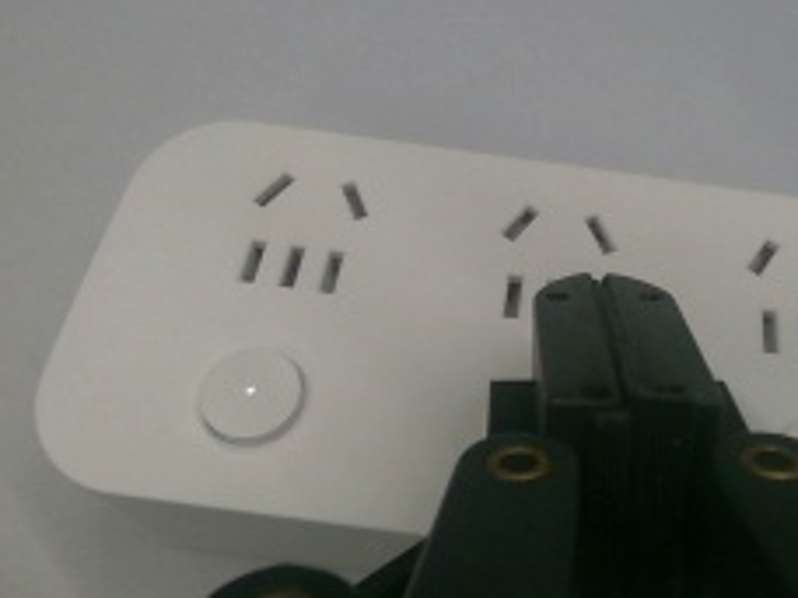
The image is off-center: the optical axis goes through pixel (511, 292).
**Question:** Where would the round button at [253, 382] be in the camera's coordinate system (x right, y down, z forward)? Give x, y, z in m.
**Answer:** (-0.038, 0.013, 0.111)

